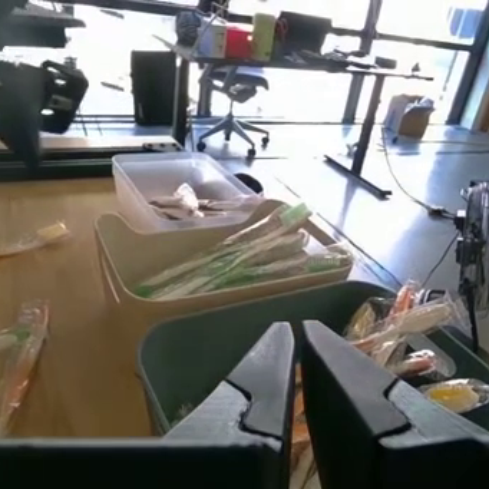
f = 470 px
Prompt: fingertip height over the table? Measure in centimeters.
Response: 19.9 centimeters

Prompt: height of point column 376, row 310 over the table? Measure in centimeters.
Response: 7.2 centimeters

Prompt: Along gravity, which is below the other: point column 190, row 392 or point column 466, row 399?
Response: point column 190, row 392

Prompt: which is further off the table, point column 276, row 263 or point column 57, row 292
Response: point column 276, row 263

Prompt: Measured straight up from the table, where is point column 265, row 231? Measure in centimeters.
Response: 6.9 centimeters

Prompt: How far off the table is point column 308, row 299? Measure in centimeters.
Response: 7.2 centimeters

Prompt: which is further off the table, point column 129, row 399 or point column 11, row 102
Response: point column 11, row 102

